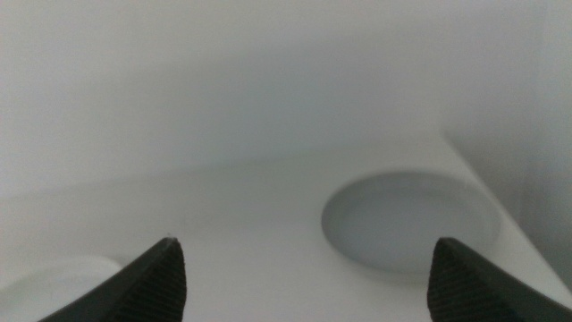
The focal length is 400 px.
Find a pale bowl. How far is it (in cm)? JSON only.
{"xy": [54, 274], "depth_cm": 45.9}
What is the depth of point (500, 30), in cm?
55.8
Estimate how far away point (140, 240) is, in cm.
49.6
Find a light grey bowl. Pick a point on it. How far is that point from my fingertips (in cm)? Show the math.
Where the fingertips would meet: pixel (308, 268), depth ≈ 11.9 cm
Light grey bowl: pixel (407, 219), depth ≈ 44.0 cm
Ahead = object depth - fingertip depth = 44.0 - 11.9 = 32.1 cm
Right of the fingertips ≈ 12.5 cm
Down from the fingertips ≈ 3.3 cm
Distance = sqrt(ahead^2 + right^2 + down^2) = sqrt(32.1^2 + 12.5^2 + 3.3^2) = 34.6 cm
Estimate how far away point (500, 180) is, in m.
0.688
